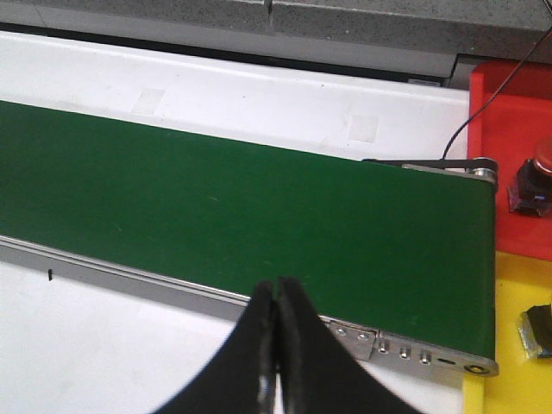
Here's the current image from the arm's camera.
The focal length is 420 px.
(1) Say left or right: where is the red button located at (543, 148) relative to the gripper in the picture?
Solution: right
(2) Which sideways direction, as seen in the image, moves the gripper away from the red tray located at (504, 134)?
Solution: left
